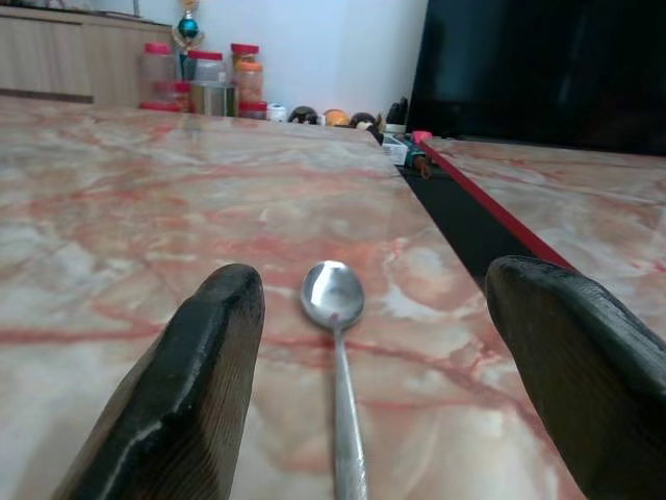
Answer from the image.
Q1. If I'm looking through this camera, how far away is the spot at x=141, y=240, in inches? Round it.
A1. The distance from the camera to the spot at x=141, y=240 is 13 inches.

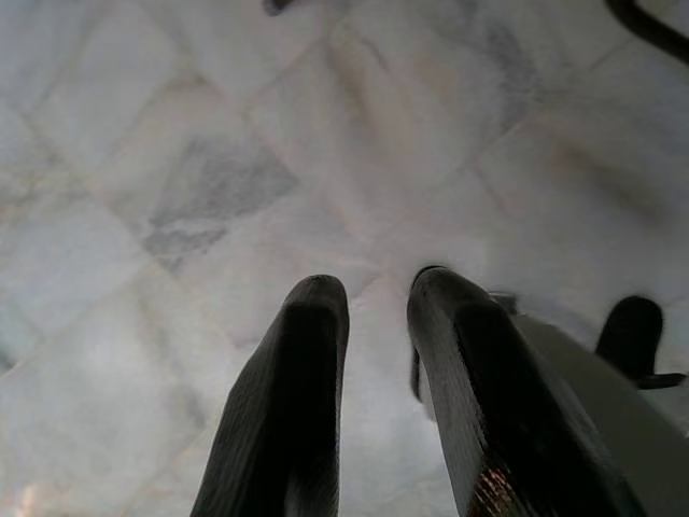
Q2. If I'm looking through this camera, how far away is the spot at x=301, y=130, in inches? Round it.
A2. The distance from the camera to the spot at x=301, y=130 is 26 inches.

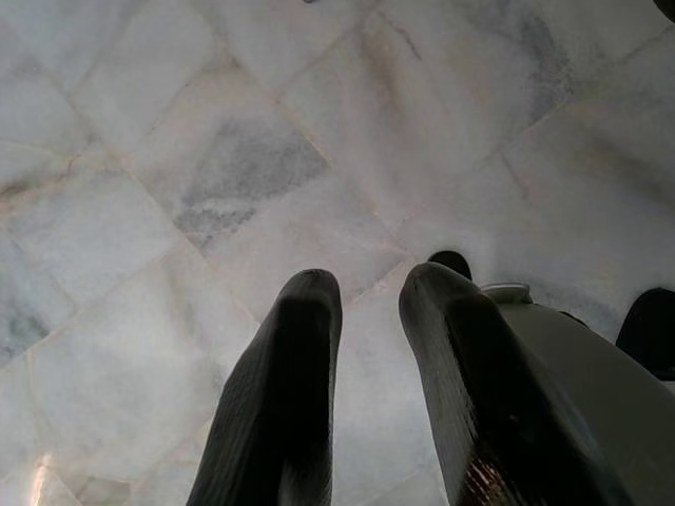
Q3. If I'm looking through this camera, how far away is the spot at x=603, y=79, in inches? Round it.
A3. The distance from the camera to the spot at x=603, y=79 is 24 inches.

